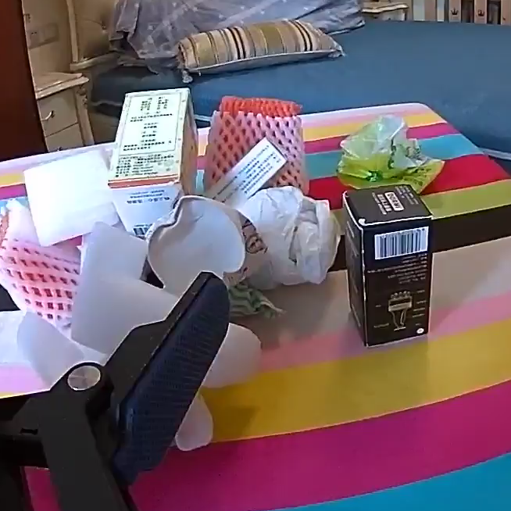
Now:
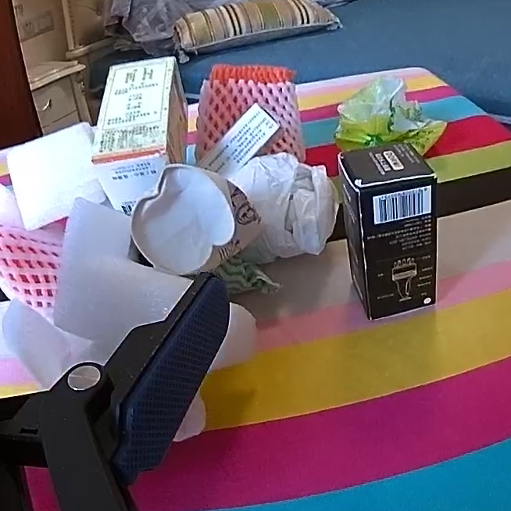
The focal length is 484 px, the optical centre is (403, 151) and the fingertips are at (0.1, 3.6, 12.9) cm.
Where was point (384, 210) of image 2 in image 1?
[384, 247]
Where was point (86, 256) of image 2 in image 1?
[102, 277]
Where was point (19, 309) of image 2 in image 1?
[31, 320]
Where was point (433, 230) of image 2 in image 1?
[428, 266]
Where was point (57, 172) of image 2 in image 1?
[72, 192]
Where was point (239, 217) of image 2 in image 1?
[248, 247]
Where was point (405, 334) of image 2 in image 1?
[399, 361]
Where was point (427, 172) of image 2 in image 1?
[425, 214]
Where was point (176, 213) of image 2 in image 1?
[191, 241]
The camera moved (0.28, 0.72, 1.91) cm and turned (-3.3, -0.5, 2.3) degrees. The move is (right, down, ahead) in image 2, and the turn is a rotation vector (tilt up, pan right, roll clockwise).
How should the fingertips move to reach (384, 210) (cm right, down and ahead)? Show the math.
Match in image 1: (384, 247)
Lens distortion: small
Corrected for the turn = (384, 247) rotated by (3.3, 0.5, -2.3) degrees = (392, 219)
Shift in y = 219 - 210 = 9 px, too small to triangulate
Depth by eye ~ 21.4 cm
Right of the camera = (x - centre x) * depth / focal length = (384 - 403) * 21.4 / 484 = -0.8 cm
Down from the camera = (y - centre y) * depth / focal length = (210 - 151) * 21.4 / 484 = 2.6 cm
From the fingertips = (right, down, depth) - fingertips = (-0.8, 2.6, 21.4) - (0.1, 3.6, 12.9) = (-0.9, -1.0, 8.5) cm
Between the fingers? no
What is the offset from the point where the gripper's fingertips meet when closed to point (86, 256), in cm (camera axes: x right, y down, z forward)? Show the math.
Match in image 1: (102, 277)
Lens distortion: too large to triangulate
Depth by eye ~ 17.4 cm
Right of the camera ~ -13.9 cm
Down from the camera ~ 4.6 cm
From the fingertips = (right, down, depth) - fingertips = (-13.9, 4.6, 17.4) - (0.1, 3.6, 12.9) = (-14.0, 1.0, 4.5) cm
Between the fingers? no
